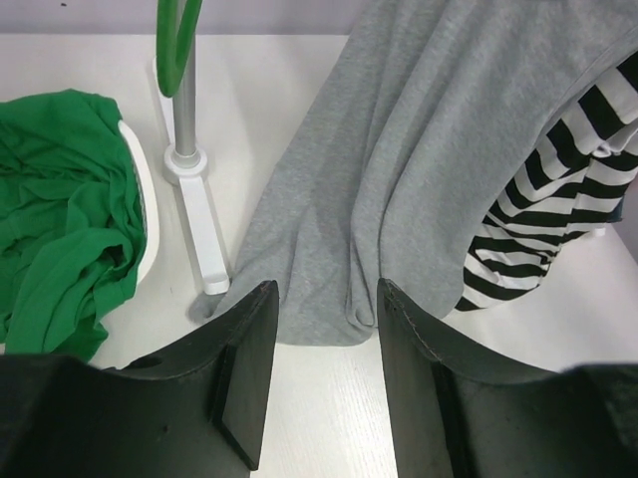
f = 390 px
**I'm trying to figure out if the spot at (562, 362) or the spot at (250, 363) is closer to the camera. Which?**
the spot at (250, 363)

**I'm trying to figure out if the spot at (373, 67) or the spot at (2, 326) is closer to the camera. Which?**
the spot at (2, 326)

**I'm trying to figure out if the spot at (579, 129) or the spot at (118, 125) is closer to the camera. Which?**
the spot at (579, 129)

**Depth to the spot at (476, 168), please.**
about 385 millimeters

